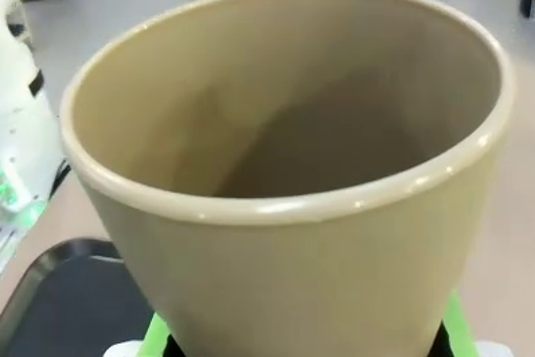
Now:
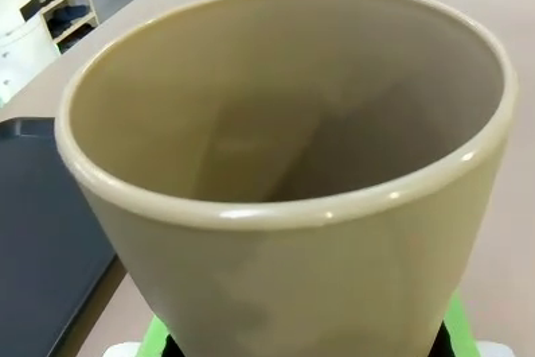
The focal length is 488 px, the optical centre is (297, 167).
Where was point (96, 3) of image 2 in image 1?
[29, 20]
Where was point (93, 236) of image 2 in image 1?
out of view
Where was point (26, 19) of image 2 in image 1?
[34, 95]
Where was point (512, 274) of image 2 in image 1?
out of view
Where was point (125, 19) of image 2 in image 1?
hidden
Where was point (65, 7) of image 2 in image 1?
hidden
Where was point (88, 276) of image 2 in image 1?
out of view
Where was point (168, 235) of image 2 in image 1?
on the gripper
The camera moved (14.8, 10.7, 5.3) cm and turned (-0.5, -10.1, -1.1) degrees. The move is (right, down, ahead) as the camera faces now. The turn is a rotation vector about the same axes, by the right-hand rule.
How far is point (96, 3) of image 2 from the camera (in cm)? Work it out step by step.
Match in image 1: (29, 20)
Lens distortion: too large to triangulate
Depth by eye ~ 371.5 cm
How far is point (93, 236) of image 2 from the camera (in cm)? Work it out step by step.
Match in image 1: out of view, so can't triangulate
Depth by eye ~ 29.4 cm
